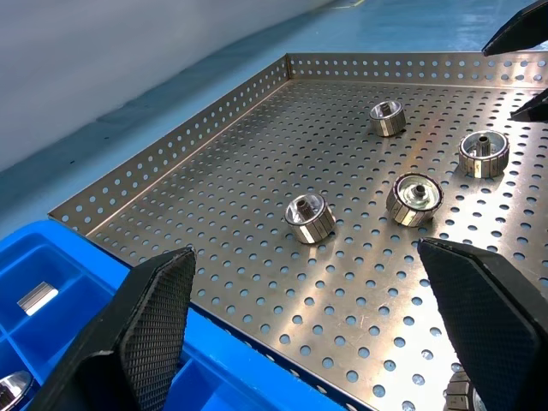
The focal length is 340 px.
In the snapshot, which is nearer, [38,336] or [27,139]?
[38,336]

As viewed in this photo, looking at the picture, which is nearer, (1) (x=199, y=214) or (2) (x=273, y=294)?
(2) (x=273, y=294)

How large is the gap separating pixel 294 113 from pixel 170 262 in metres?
0.41

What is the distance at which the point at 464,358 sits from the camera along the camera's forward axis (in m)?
0.08

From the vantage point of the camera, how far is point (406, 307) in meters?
0.22

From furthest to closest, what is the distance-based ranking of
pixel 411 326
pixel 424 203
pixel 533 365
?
pixel 424 203 > pixel 411 326 > pixel 533 365

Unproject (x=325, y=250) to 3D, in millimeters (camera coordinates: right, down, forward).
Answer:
(41, 35, 271)

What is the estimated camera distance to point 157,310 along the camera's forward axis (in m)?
0.07

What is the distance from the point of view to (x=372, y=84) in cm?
48.9

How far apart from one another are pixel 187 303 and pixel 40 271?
219 millimetres

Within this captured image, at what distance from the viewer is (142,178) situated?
399 millimetres

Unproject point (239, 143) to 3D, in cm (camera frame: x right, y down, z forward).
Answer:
(-4.6, -8.3, 44.1)

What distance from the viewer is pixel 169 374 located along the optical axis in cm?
8.0

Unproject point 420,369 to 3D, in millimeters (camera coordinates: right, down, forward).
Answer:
(82, 91, 188)

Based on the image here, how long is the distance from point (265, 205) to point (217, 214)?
4.9 cm

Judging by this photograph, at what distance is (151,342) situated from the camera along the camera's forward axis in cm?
7.2

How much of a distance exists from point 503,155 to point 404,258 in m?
0.13

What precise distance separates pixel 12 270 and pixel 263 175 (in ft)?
0.77

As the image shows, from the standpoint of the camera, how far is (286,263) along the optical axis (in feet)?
0.89

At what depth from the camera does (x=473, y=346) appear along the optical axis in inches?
3.06

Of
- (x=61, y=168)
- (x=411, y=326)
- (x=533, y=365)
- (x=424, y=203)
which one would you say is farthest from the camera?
(x=61, y=168)

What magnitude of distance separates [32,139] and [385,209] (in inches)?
21.42
